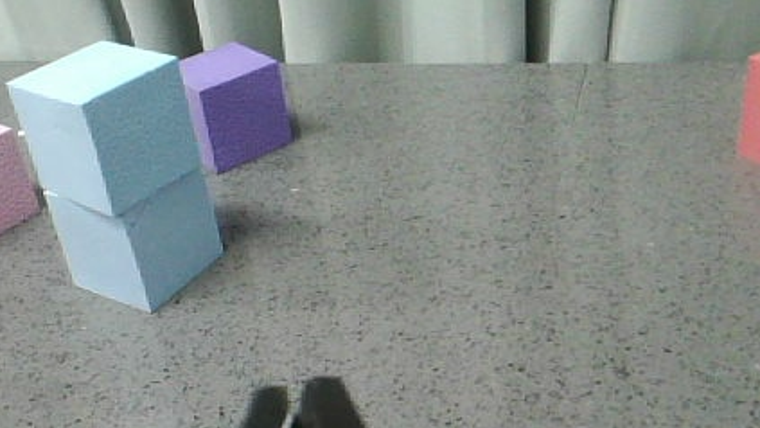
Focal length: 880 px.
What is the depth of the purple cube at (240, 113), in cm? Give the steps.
True span ≈ 7.9 cm
Edge pixels: (225, 46), (250, 158)
Span in the image = √((250 - 225)² + (158 - 46)²) = 115 px
Depth = focal length · true span / span in the image = 880 · 7.9 / 115 = 60.5 cm
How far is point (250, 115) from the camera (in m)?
0.57
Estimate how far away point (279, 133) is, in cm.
59.1
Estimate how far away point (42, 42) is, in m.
0.82
